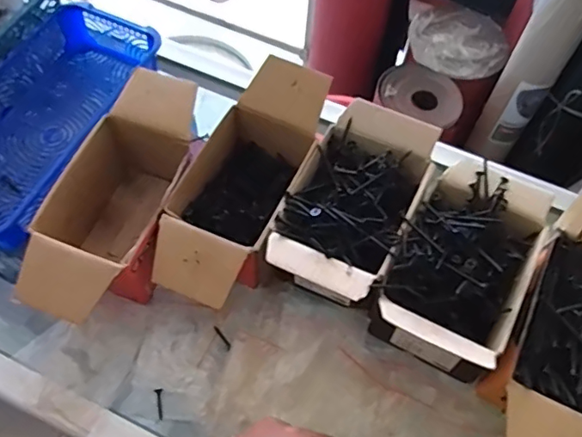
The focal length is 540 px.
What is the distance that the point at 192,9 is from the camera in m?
1.85

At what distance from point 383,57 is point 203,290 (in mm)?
1259

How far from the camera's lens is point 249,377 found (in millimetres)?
419

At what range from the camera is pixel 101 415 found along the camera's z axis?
414 millimetres

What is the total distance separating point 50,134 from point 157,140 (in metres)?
0.13

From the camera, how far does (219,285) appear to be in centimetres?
40.8

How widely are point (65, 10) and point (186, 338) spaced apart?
14.88 inches

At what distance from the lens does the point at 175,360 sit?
43.8cm

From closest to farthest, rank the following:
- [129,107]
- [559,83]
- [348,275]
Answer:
[348,275] → [129,107] → [559,83]

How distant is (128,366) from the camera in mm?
434

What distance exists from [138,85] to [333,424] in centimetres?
32.4

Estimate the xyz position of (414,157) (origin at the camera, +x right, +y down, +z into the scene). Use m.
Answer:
(0.102, -0.050, 0.445)

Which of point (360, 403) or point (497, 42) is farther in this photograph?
point (497, 42)

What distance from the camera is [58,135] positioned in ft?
1.79

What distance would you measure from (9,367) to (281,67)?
1.077 ft

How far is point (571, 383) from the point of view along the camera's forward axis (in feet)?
1.24

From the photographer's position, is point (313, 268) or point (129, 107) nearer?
point (313, 268)

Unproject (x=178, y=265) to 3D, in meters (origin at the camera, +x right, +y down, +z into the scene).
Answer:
(-0.086, 0.036, 0.414)

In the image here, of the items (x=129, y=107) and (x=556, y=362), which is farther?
(x=129, y=107)

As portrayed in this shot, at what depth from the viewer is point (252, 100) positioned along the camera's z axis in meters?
0.47

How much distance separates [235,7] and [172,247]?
158.2cm

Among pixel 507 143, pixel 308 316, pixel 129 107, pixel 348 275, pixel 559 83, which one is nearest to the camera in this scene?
pixel 348 275

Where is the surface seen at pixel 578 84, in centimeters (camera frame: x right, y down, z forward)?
(65.5, -30.4, 123.5)
